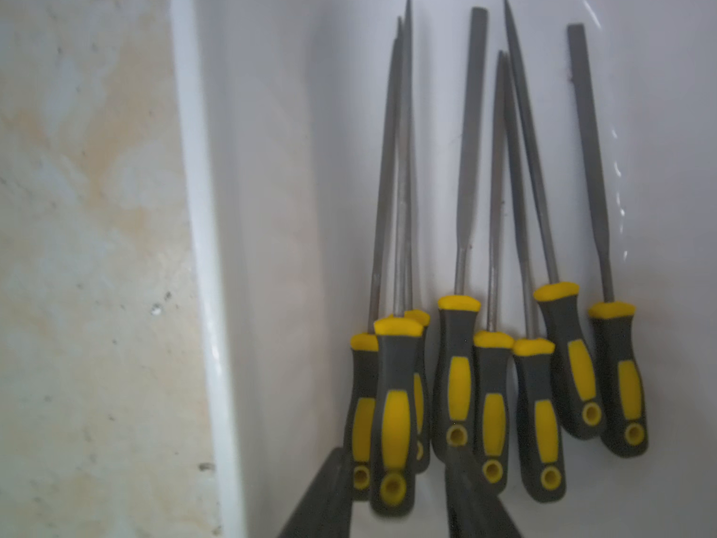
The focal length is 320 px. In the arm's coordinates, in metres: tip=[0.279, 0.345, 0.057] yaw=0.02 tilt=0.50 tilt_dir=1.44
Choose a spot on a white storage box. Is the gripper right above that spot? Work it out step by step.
White storage box: at (714, 50)
Going straight down, the gripper lands at: (403, 444)
Offset right in the image ≈ 0.114 m
Offset up in the image ≈ 0.125 m
Image right, in the arm's axes = (cos(yaw), sin(yaw)) = (cos(0.02), sin(0.02)) = (1.000, 0.020)
Image up, in the arm's axes = (-sin(yaw), cos(yaw)) = (-0.020, 1.000)
Move = offset right × image right + offset up × image up = 0.114 × (1.000, 0.020) + 0.125 × (-0.020, 1.000) = (0.112, 0.127) m
New position = tip + move = (0.279, 0.345) + (0.112, 0.127) = (0.391, 0.472) m
Distance to move = √(0.112² + 0.127²) = 0.169 m
Lined up (within 0.02 m)? 0.169 ≥ 0.02, so no
